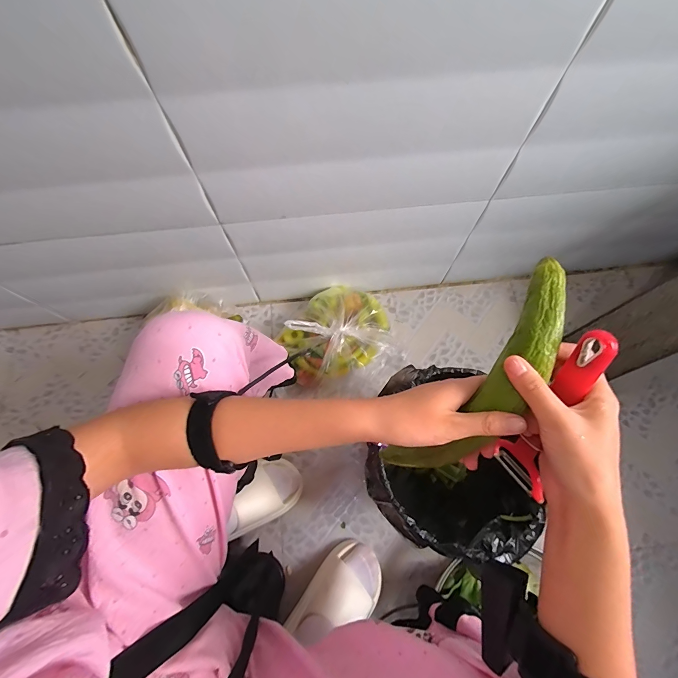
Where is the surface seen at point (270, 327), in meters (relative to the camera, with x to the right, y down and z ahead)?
(-0.166, -0.028, 0.806)

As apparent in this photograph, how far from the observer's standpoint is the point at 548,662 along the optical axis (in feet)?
0.71

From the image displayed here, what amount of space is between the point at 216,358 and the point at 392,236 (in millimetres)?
489

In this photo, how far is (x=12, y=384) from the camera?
2.387 feet

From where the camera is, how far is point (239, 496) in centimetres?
57.8

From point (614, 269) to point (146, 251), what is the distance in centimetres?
107.4

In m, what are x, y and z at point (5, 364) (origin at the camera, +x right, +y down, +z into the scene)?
(-0.759, 0.057, 0.759)

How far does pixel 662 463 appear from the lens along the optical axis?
0.70m

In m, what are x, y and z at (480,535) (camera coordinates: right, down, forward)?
(0.180, 0.251, 0.427)

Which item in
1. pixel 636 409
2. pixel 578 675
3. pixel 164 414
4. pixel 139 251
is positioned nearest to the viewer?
pixel 578 675

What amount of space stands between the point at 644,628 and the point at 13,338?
1437 millimetres

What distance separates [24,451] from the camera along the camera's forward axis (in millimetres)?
224

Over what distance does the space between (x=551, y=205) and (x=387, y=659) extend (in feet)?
2.42

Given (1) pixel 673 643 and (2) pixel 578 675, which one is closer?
(2) pixel 578 675

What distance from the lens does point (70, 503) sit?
0.709 ft

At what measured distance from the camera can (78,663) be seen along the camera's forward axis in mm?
256

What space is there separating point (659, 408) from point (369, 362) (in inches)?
25.40

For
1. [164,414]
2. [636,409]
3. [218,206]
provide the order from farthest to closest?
[636,409], [218,206], [164,414]

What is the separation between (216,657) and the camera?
1.124 feet

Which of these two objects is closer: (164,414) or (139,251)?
(164,414)

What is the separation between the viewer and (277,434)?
0.29 m

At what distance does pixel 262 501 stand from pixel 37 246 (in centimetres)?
56.9

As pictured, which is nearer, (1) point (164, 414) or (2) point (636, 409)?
(1) point (164, 414)
